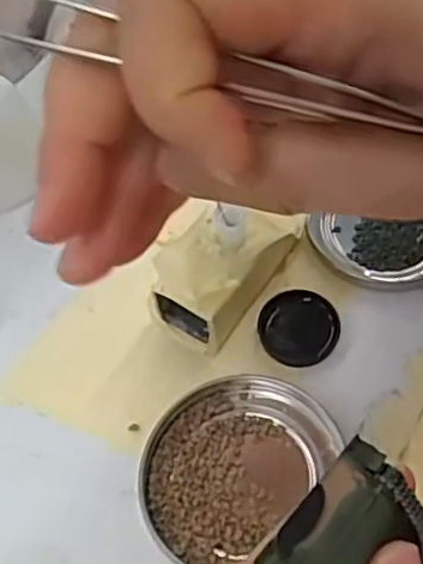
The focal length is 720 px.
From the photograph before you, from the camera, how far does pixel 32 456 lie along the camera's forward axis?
0.306 m

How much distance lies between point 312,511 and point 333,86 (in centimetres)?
10.2

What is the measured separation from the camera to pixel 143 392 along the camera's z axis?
31.6cm

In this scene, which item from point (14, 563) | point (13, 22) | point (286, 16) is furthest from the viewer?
point (13, 22)

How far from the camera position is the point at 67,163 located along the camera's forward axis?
0.512 ft

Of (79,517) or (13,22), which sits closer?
(79,517)

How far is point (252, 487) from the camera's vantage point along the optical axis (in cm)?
28.8

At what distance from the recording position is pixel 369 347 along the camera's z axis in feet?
1.044

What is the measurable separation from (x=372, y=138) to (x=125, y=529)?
0.647 feet

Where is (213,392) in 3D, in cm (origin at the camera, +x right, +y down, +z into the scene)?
(0.2, 4.6, 30.7)

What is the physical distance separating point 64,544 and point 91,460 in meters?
0.032

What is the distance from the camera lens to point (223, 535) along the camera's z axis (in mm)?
278

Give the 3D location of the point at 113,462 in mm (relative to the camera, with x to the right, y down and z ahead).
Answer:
(-37, 72, 301)

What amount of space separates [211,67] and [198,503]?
0.640ft

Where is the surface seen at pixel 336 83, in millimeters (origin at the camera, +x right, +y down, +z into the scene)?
(26, -41, 145)

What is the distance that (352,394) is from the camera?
0.310 meters

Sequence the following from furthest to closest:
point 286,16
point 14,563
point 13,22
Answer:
point 13,22, point 14,563, point 286,16

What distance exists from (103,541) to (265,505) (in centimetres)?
6.2

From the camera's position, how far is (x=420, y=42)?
149mm

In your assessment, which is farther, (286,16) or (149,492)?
(149,492)

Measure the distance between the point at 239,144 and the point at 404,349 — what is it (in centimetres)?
20.2

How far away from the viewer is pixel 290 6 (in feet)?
0.446

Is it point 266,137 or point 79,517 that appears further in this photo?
point 79,517
